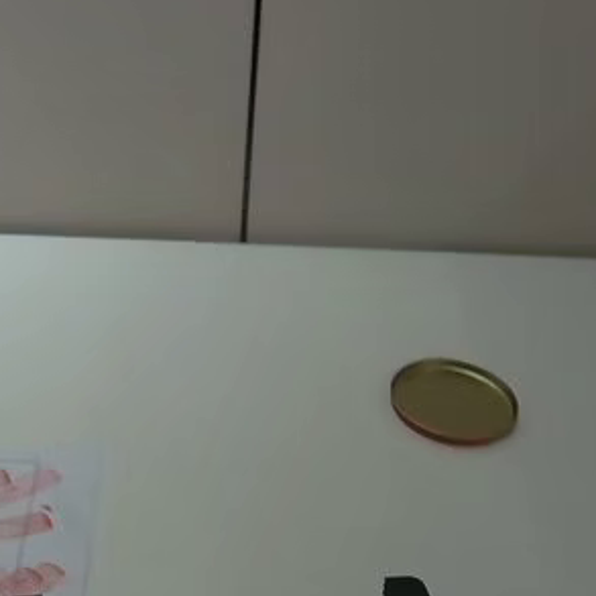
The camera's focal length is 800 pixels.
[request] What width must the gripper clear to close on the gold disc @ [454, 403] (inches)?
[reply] 2.6 in
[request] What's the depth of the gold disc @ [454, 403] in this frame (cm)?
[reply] 42.5 cm
